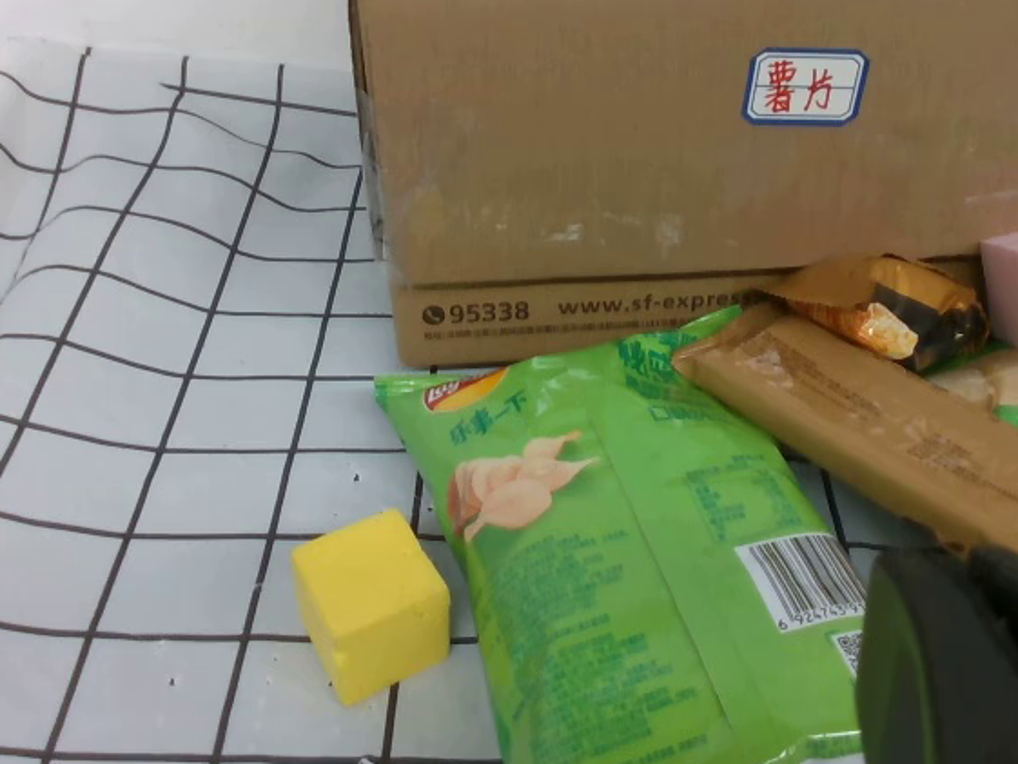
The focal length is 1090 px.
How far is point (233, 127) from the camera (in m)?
0.561
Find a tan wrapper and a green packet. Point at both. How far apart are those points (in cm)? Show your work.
Tan wrapper: pixel (924, 454), depth ≈ 34.1 cm
Green packet: pixel (666, 599), depth ≈ 29.4 cm
Gap across the image ≈ 9.3 cm
Depth gap = 34.1 - 29.4 = 4.7 cm
Total distance = sqrt(gap across the image^2 + depth gap^2) = sqrt(9.3^2 + 4.7^2) = 10.4 cm
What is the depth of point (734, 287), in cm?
40.7
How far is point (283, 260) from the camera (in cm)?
49.8
